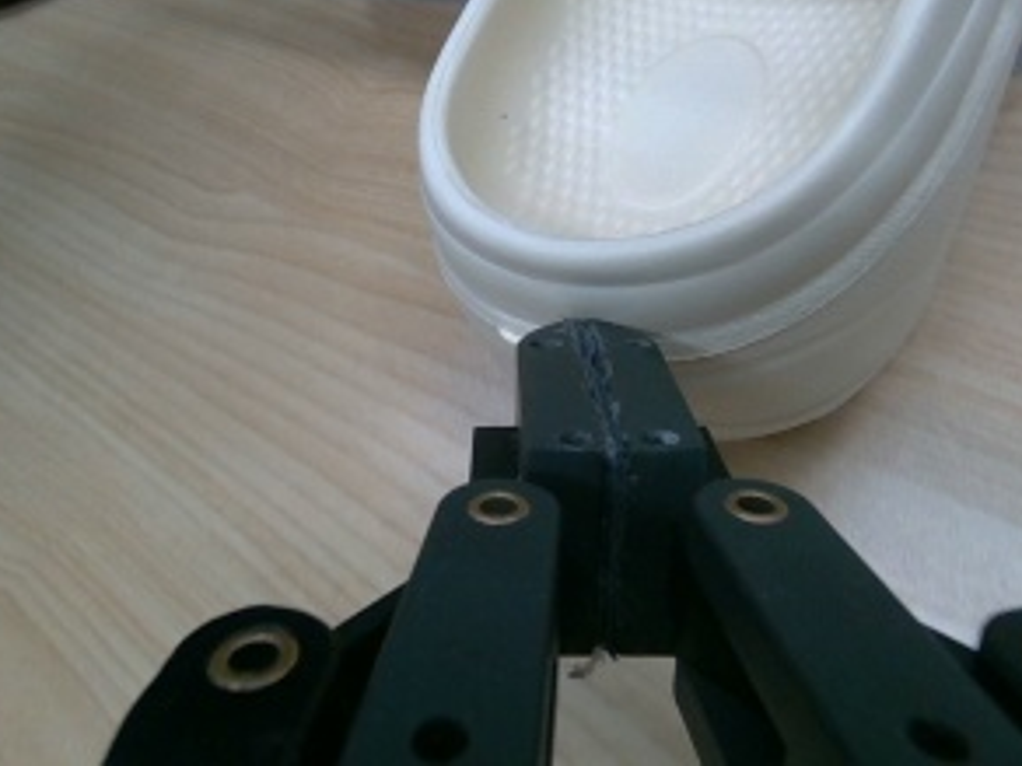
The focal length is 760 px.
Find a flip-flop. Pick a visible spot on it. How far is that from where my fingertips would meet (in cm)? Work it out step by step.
Where the fingertips would meet: pixel (579, 403), depth ≈ 11.2 cm
Flip-flop: pixel (715, 92), depth ≈ 13.3 cm
Forward = object depth − fingertip depth = 13.3 − 11.2 = 2.1 cm
Right of the fingertips ≈ 2.6 cm
Down from the fingertips ≈ -5.3 cm
Total distance = √(forward² + right² + down²) = √(2.1² + 2.6² + (-5.3)²) = 6.3 cm
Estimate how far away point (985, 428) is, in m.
0.133
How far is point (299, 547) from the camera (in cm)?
16.5
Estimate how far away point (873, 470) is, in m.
0.135
